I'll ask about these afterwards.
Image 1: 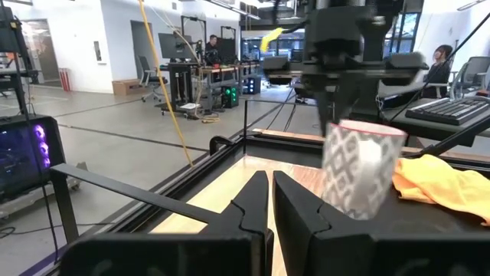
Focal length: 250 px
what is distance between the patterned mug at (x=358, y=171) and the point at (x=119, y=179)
2.26 m

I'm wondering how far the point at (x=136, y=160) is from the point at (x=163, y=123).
1.29 m

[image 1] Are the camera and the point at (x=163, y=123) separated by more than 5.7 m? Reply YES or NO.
NO

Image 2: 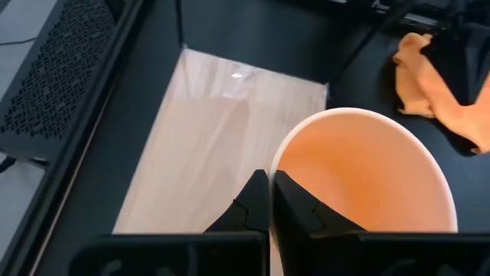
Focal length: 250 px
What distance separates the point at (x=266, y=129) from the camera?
0.28 m

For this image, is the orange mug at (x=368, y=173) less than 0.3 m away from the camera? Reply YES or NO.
YES

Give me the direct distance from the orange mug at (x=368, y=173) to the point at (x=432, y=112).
0.31 m

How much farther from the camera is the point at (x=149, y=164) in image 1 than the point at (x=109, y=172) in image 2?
2.16 m

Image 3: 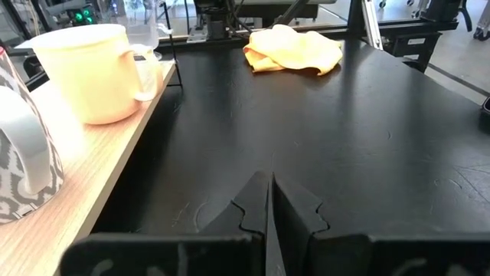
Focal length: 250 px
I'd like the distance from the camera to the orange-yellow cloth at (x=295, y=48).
0.48 m

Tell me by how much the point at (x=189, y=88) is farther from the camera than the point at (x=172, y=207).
0.21 m

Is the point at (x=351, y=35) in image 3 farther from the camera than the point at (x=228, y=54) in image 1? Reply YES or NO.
NO

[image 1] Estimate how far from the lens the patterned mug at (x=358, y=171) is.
0.25 m

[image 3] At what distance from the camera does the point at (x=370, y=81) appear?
0.42 m

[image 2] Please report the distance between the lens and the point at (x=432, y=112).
0.36 m

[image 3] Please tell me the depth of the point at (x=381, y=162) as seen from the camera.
0.25 m

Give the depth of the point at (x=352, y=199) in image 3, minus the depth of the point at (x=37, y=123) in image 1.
-1.56 m

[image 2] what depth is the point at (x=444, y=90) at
0.36 m

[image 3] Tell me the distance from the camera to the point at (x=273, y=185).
0.10 m

